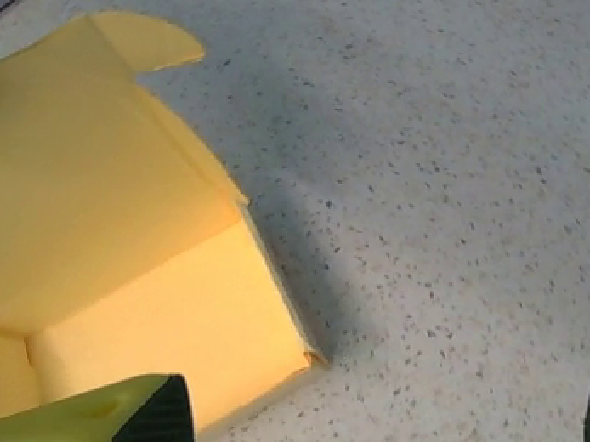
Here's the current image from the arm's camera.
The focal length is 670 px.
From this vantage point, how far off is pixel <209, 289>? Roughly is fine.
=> The camera is 39 cm from pixel <209, 289>.
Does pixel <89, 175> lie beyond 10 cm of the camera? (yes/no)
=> Yes
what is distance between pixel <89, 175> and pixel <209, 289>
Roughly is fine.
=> Straight line: 12 cm.
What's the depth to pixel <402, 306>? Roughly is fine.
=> Depth: 36 cm.
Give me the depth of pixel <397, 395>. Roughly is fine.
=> 34 cm, roughly.
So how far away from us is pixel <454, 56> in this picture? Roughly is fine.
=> Maybe 42 cm.
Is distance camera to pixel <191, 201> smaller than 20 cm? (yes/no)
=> No
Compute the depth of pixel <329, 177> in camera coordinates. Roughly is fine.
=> Pixel <329, 177> sits about 40 cm away.
